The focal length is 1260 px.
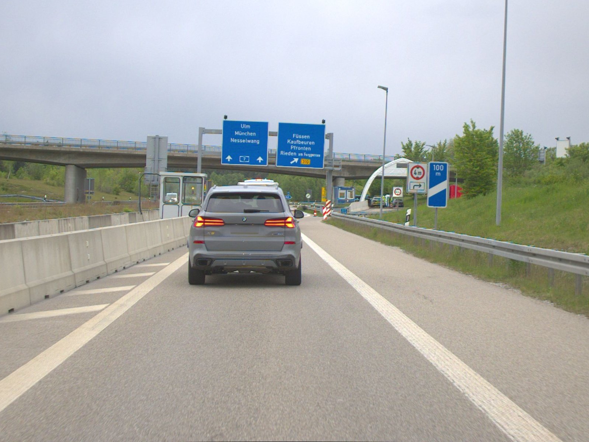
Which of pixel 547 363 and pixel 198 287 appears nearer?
pixel 547 363

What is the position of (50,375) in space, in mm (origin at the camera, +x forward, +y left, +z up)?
(10810, 2094, -1317)

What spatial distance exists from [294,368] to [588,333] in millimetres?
4871

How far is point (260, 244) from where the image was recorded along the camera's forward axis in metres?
20.8

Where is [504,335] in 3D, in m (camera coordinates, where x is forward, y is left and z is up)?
(14.53, -2.42, -1.31)

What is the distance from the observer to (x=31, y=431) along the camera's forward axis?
8.17 m

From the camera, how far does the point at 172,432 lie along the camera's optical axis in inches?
324

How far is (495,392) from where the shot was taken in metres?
10.1

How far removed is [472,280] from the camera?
963 inches

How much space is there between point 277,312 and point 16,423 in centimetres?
871

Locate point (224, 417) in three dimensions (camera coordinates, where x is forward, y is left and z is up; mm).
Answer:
(8772, 487, -1358)

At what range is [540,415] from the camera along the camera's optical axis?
9.10 metres

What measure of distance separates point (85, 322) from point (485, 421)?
7.72 m

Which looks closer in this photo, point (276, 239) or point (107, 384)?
point (107, 384)

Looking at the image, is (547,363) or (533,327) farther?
(533,327)

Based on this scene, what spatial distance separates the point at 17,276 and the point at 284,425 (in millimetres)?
8629

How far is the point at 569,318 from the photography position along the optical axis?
54.7ft

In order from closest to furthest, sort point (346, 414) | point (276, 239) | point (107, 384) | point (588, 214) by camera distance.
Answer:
point (346, 414), point (107, 384), point (276, 239), point (588, 214)

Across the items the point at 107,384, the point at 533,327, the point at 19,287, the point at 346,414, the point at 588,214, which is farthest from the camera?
the point at 588,214

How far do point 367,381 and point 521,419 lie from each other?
6.68ft

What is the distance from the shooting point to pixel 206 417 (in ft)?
29.0

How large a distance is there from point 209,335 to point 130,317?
2159 millimetres

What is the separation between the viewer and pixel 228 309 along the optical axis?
17.4m
